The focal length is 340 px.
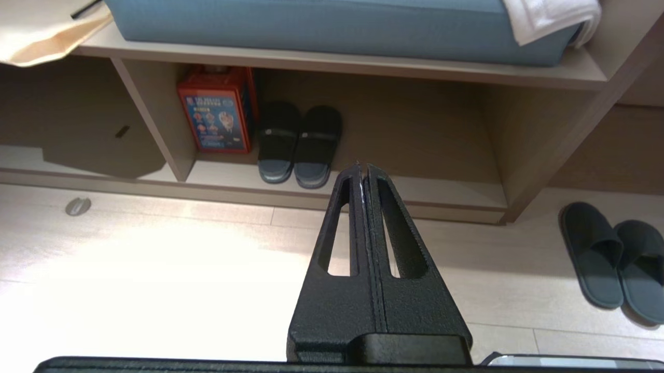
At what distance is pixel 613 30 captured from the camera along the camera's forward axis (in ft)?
1.70

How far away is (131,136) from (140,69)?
364 millimetres

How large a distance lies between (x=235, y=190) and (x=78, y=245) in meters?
0.39

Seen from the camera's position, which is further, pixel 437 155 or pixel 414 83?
pixel 414 83

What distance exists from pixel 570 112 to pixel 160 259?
2.932 feet

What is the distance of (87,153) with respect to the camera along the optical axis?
868mm

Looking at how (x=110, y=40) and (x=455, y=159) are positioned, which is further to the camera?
(x=455, y=159)

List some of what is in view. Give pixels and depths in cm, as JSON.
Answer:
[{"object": "shelf", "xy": [446, 193], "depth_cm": 81.8}]

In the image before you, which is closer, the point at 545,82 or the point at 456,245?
the point at 545,82

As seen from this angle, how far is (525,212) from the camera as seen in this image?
87.5 centimetres

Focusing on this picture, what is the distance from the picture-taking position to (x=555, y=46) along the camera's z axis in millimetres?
509

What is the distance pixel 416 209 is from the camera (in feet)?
2.69

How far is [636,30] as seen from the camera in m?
0.48

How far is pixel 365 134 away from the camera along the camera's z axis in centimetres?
92.5

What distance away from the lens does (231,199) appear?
33.83 inches

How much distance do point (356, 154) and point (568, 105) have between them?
46.3cm

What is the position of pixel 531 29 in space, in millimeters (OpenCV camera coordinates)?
(282, -226, 476)

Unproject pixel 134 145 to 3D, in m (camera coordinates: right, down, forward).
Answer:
(-0.525, -0.114, 0.887)
